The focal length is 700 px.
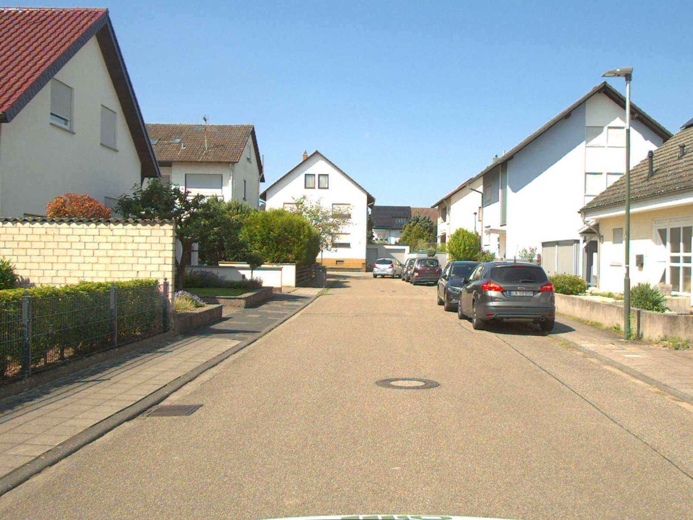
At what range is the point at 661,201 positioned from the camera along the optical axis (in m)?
19.9

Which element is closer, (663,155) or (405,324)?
(405,324)

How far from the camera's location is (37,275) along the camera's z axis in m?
13.3

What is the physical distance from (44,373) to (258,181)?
4730cm

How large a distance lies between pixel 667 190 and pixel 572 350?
915cm

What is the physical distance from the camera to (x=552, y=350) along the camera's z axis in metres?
12.3

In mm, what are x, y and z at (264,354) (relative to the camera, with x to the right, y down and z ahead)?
(-1314, 1447, 11278)

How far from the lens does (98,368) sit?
9.44 meters

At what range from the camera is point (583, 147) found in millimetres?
41999

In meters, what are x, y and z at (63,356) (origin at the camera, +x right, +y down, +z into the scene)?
(-3.95, 1.28, 9.85)

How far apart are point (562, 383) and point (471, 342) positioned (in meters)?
4.21

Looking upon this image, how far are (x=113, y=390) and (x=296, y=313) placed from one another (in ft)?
37.8

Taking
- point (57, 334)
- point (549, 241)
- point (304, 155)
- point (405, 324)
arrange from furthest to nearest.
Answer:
point (304, 155)
point (549, 241)
point (405, 324)
point (57, 334)

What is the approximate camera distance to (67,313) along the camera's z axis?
9.73 meters

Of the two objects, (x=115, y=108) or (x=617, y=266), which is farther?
(x=617, y=266)

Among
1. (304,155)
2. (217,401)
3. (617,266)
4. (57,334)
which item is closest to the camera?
(217,401)

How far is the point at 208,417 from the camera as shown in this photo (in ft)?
22.7

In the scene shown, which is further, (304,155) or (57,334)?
(304,155)

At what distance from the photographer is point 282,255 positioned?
35028 mm

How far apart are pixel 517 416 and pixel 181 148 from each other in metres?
43.6

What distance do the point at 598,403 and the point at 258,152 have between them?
48.1 metres

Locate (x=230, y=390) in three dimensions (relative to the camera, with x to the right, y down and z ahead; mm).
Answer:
(-1379, 1473, 8345)

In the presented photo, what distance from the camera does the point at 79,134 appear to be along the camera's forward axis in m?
20.6
